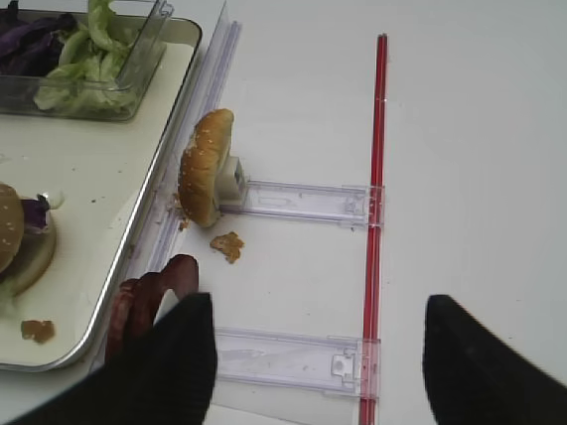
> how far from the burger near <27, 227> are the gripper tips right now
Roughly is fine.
Approx. 12 inches.
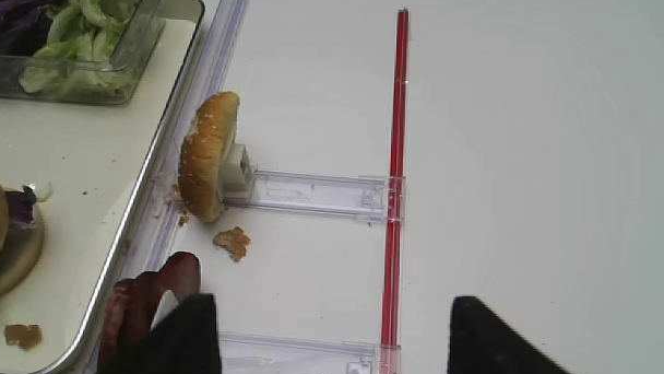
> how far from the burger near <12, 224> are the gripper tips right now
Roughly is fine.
Approx. 12 inches.
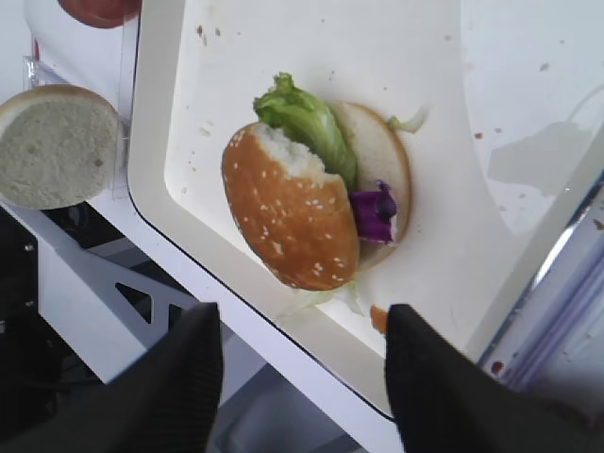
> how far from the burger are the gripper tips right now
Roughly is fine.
Approx. 3 inches.
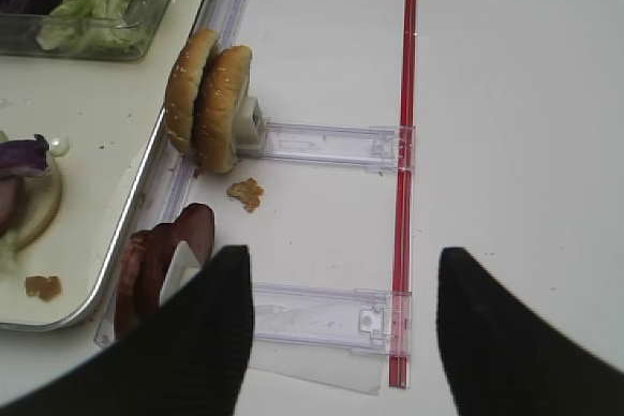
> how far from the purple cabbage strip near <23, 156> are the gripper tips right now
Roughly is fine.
Approx. 12 inches.
